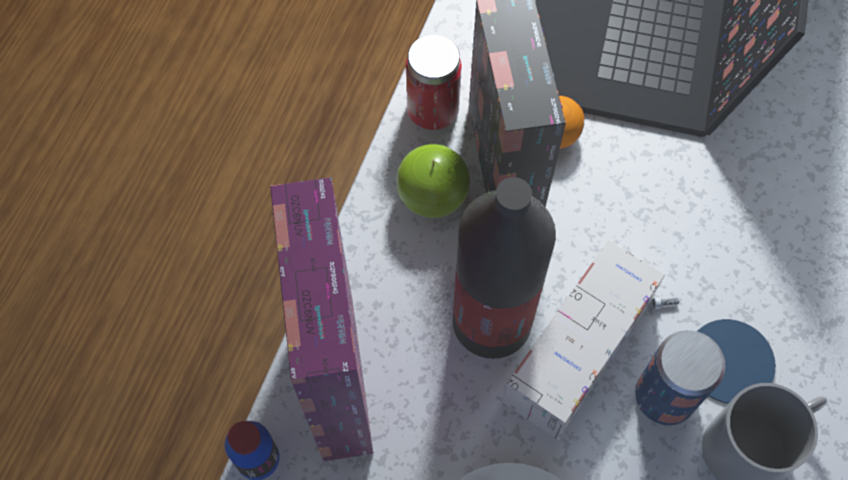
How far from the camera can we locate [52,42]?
7.141 feet

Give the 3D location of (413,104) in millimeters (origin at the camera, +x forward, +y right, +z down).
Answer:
(1218, -12, -157)

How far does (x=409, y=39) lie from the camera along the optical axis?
2.179m

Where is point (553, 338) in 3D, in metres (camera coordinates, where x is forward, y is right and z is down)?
(1.077, 0.133, 0.101)

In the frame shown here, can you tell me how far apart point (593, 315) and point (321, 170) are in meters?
1.058

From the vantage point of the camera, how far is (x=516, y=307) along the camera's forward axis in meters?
1.002

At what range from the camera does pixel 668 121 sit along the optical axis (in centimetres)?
124.9

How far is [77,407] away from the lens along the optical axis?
1859mm

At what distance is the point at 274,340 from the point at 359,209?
0.755 m

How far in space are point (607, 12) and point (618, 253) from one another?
14.11 inches

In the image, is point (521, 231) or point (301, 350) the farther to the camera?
point (521, 231)

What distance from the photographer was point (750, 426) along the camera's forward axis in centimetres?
110.6

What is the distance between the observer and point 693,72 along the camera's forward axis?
1277 millimetres

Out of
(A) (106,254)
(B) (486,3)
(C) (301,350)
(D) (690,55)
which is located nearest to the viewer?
(C) (301,350)

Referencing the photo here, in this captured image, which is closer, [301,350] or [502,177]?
[301,350]

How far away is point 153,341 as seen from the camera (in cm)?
191.0

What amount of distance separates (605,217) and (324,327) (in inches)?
18.71
